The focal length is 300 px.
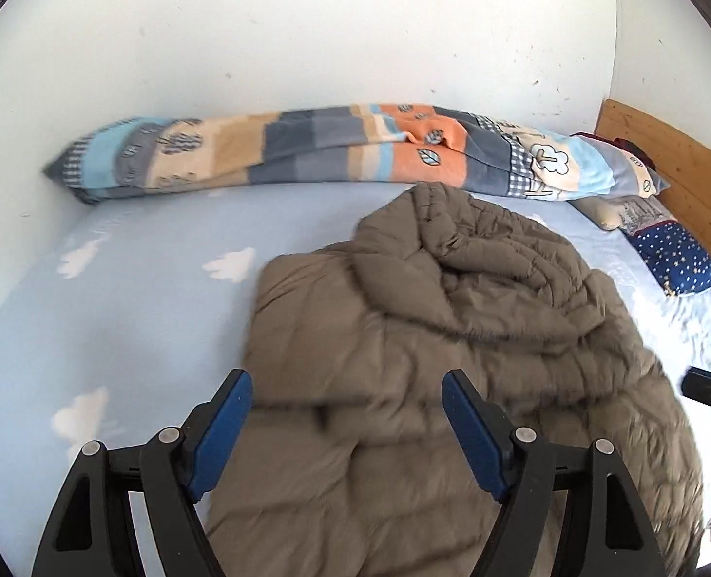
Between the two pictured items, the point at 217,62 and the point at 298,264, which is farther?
the point at 217,62

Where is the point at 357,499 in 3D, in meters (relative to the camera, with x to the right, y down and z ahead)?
(0.002, 0.128, 0.150)

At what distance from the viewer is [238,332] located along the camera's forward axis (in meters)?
0.30

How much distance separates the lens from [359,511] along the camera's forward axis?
5.64 inches

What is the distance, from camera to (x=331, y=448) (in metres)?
0.18

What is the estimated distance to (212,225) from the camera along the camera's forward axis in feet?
1.54

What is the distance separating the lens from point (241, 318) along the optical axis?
1.022 ft

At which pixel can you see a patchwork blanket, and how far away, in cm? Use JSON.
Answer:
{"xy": [326, 148], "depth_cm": 56.6}

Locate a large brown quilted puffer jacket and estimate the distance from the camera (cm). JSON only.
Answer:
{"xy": [447, 338], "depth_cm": 21.1}

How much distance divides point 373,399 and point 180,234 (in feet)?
1.44

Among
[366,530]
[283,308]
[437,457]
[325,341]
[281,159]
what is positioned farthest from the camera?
[281,159]

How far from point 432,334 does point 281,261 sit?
0.556 feet

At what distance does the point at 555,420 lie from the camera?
189 mm

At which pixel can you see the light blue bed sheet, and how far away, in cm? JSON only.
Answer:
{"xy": [130, 309], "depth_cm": 30.8}

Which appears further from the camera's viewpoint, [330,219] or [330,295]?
[330,219]

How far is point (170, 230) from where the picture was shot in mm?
459

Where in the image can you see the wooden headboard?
(677,173)

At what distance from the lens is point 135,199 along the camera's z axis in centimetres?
57.5

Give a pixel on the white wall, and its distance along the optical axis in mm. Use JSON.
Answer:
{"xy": [300, 41], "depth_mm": 723}

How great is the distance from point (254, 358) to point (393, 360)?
0.340 ft

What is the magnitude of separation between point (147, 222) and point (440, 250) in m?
0.55

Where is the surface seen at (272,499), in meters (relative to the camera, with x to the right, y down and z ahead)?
(-0.050, 0.128, 0.144)
